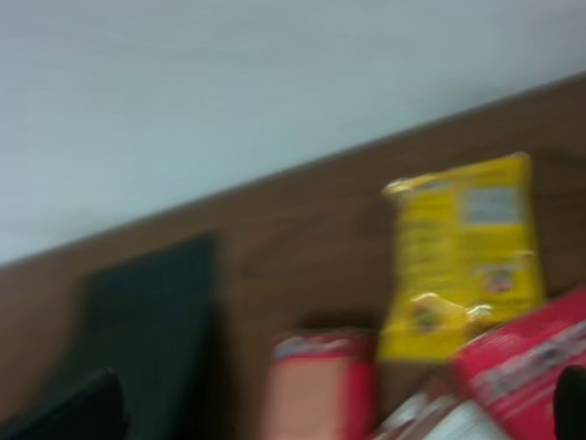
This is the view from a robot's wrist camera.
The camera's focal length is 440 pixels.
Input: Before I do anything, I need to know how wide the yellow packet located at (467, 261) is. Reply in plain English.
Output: It's about 4.4 in across.
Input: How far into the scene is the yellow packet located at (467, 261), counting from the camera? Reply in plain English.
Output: Its depth is about 13.9 in.
